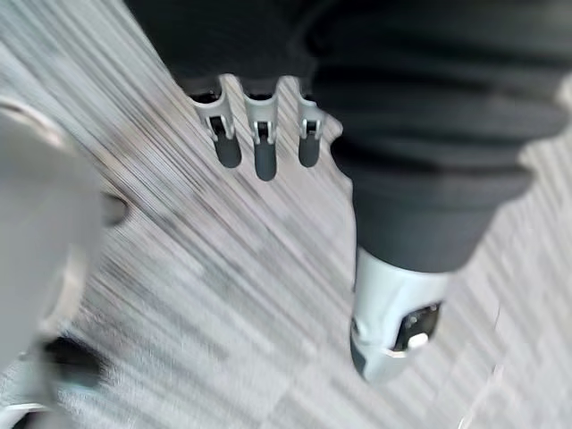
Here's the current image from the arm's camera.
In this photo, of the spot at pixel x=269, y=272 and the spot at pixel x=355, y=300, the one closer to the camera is the spot at pixel x=355, y=300.
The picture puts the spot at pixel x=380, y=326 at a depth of 3.5 inches.
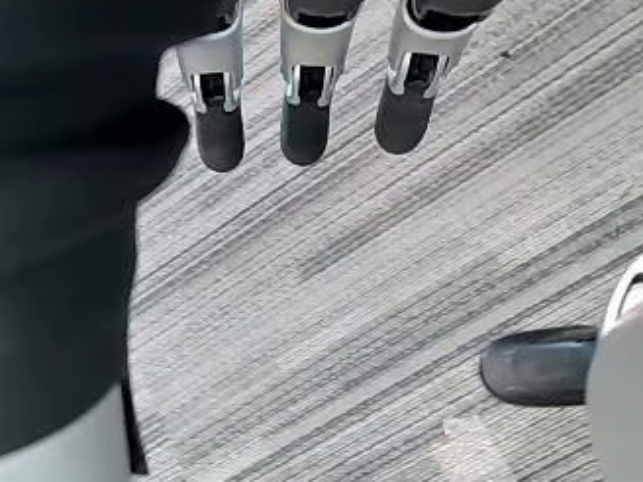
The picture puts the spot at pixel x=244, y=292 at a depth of 26.2 inches.
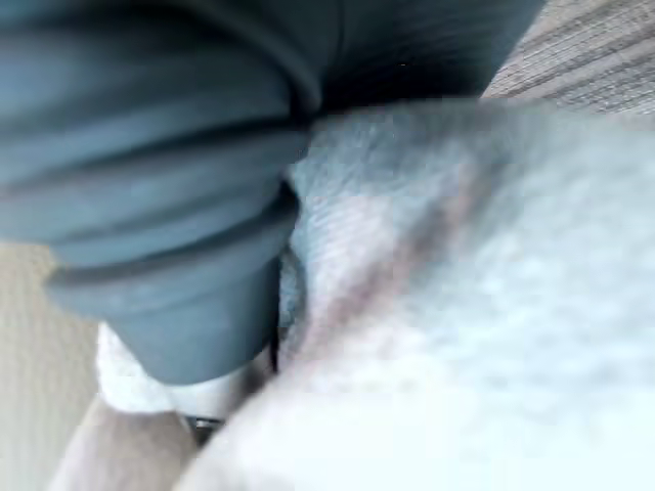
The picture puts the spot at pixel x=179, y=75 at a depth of 1.3 inches.
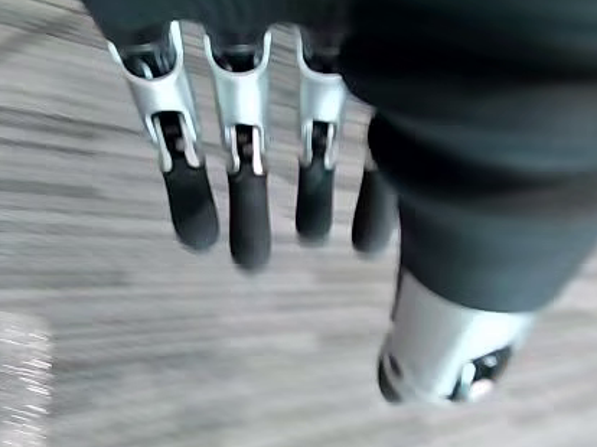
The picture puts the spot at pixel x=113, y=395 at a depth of 22.2 inches.
